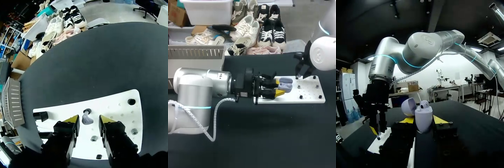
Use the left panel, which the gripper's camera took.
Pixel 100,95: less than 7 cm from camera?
no
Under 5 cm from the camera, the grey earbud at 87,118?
no
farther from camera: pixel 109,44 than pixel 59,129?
yes
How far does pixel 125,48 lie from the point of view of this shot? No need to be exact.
about 13 cm
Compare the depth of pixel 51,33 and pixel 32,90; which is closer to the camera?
pixel 32,90
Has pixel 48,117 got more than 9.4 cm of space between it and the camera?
yes
